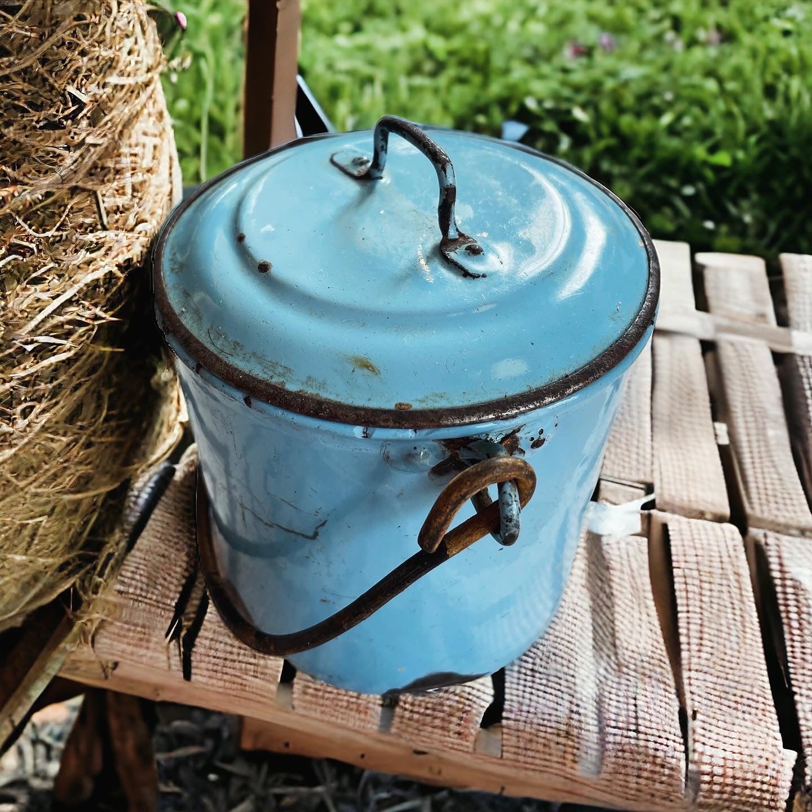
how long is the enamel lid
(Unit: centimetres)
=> 21.8 centimetres
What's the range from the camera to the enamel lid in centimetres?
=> 53.3 centimetres
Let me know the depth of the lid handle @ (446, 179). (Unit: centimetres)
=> 52.7 centimetres
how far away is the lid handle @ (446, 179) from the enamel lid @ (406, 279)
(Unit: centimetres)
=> 4.6 centimetres
